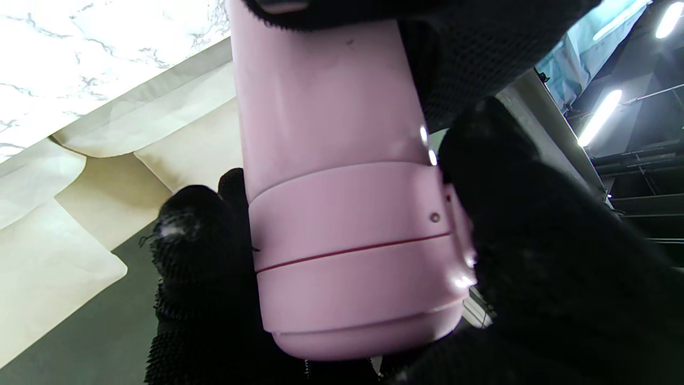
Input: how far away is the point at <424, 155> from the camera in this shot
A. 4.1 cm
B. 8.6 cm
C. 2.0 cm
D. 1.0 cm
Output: B
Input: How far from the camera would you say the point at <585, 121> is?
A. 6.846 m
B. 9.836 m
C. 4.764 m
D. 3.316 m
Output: D
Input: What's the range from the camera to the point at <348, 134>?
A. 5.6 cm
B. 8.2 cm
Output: B
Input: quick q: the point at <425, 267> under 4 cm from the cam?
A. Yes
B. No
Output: B
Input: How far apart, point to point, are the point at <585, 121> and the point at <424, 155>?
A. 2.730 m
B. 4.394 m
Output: B
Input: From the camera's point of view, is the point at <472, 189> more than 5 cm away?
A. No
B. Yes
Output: B
